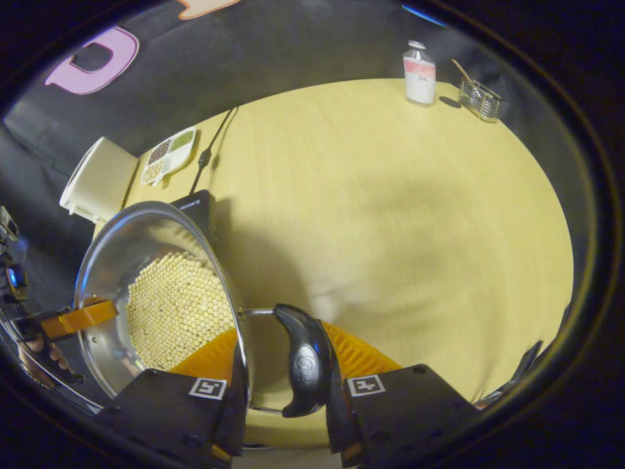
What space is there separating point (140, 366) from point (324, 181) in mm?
355

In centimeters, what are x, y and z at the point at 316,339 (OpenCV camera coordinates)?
(0.4, 5.4, 8.5)

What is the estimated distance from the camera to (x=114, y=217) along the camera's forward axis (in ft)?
0.467

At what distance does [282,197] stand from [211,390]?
0.629ft

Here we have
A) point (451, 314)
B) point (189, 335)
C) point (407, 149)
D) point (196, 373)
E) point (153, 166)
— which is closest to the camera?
point (196, 373)

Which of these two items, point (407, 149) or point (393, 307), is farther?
point (407, 149)

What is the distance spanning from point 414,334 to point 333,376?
10.2cm

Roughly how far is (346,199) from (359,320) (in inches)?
4.79

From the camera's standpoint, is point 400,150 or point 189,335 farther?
point 400,150

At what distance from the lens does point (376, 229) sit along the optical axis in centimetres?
17.7

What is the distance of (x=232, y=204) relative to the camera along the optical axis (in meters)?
0.215

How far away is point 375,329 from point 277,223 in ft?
0.454

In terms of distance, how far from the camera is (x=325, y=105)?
0.259 m

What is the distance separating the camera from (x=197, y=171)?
251 millimetres

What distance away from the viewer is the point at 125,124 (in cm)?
27.6

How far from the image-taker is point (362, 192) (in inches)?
7.61

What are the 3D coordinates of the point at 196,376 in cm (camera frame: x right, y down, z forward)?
(-4.8, 7.1, 6.1)

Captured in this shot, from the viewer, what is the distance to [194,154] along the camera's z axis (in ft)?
0.899

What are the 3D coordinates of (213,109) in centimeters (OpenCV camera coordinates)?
(-20.3, -31.6, 34.2)

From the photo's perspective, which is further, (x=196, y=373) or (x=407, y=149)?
(x=407, y=149)

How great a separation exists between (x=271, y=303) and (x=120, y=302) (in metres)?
0.227

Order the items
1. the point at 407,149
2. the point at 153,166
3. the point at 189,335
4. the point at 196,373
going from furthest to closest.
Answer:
the point at 153,166
the point at 407,149
the point at 189,335
the point at 196,373

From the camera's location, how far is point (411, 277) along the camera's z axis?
156mm
